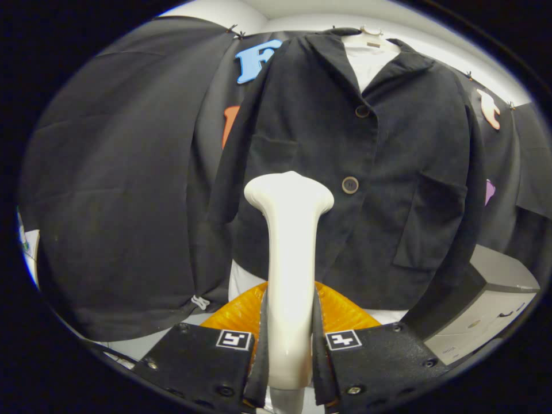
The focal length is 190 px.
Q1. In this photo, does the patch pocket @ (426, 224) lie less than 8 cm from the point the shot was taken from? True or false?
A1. False.

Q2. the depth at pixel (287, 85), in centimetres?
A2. It's about 24.2 cm away.

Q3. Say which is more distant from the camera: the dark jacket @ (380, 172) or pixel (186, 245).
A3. Pixel (186, 245), by depth.

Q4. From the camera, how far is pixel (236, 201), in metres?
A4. Roughly 0.318 m.

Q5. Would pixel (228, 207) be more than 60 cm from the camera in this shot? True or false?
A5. False.

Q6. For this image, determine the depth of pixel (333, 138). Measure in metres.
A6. It's about 0.224 m away.

